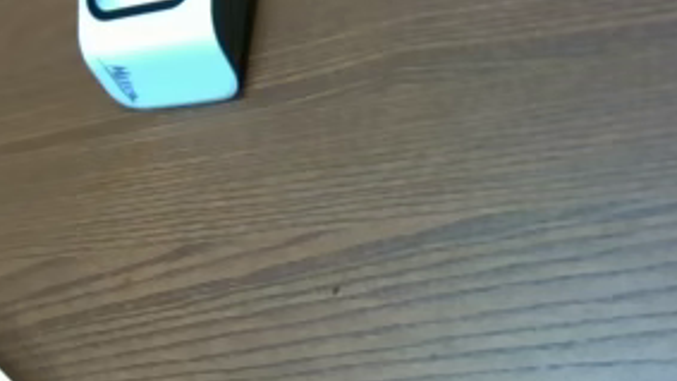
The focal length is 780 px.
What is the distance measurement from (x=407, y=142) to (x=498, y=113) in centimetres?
4.7

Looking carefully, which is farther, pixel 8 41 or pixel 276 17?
pixel 8 41

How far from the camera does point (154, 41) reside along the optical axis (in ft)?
1.420

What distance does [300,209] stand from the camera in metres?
0.423

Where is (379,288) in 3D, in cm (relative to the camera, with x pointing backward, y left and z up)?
(-38.9, -1.9, -4.9)

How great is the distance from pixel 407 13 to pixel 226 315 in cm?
19.7

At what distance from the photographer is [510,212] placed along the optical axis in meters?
0.386

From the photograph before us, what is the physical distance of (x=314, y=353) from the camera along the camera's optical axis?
0.385 meters

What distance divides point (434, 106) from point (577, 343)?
14.4 centimetres

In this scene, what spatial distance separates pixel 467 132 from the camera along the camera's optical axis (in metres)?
0.412

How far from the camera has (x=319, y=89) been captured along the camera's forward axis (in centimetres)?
45.4

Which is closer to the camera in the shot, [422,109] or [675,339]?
[675,339]

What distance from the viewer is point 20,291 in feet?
1.519

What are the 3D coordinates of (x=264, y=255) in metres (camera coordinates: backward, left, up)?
(-0.418, 0.041, -0.035)

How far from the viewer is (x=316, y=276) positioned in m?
0.402

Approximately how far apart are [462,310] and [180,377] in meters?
0.151

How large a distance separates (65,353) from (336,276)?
6.62 inches

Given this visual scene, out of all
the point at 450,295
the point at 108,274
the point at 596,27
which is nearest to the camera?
the point at 450,295

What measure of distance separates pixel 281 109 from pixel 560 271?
18.2 cm

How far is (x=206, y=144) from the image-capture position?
0.463 metres

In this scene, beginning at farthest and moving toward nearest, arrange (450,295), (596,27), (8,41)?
1. (8,41)
2. (596,27)
3. (450,295)

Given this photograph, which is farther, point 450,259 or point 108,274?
point 108,274

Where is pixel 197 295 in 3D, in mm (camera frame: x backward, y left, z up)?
(-420, 78, -58)
